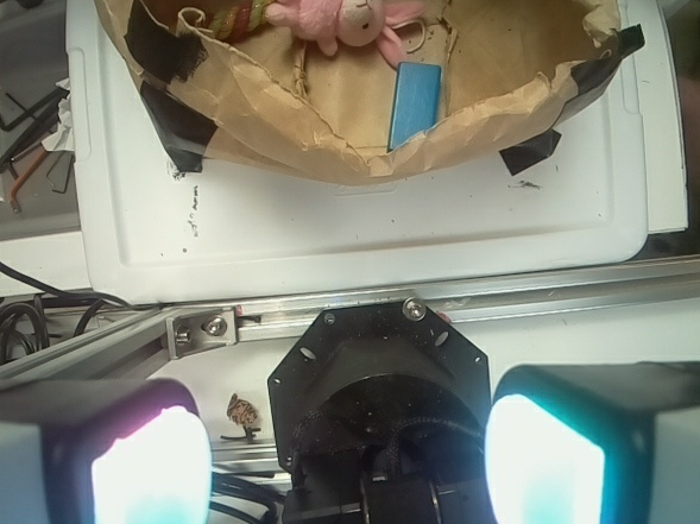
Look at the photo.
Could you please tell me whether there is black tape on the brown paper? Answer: Yes, there is.
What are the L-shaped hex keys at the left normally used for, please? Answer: They are normally used to tighten or loosen screws with hexagonal sockets.
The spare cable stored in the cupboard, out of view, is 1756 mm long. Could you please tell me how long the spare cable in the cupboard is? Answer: 1756 mm
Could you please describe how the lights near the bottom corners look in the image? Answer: Very bright and overexposed.
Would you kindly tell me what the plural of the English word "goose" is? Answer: Geese
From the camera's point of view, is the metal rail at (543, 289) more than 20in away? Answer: no
